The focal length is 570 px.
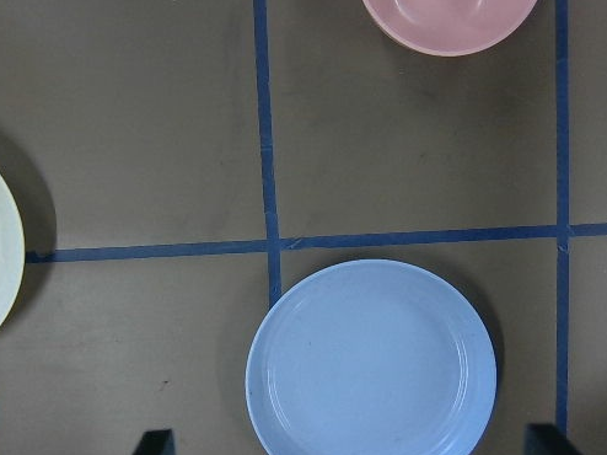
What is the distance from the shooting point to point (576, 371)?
481 mm

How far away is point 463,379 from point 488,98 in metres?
0.232

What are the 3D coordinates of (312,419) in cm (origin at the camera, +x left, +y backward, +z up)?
(-0.8, -47.9, -16.2)

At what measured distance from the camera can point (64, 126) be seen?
1.497 ft

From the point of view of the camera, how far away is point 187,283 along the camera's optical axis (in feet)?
1.542

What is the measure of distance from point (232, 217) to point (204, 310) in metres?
0.082

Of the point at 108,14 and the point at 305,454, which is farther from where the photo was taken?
the point at 305,454

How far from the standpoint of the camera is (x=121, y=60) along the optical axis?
1.485 feet

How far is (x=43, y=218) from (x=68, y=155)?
5.5 centimetres

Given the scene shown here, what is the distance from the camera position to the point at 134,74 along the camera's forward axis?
45.4 centimetres

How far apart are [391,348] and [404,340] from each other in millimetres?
13

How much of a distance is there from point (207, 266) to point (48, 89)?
0.189 metres

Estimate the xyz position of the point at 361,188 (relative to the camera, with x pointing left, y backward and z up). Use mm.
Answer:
(-48, -465, 32)

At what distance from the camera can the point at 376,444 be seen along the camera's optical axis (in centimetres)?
48.2

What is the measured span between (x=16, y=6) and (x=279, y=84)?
215 mm

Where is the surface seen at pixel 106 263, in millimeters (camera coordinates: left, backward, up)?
(162, -467, -30)

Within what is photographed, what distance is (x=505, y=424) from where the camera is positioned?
48.5cm

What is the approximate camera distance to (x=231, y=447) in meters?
0.484

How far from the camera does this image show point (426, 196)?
466 mm
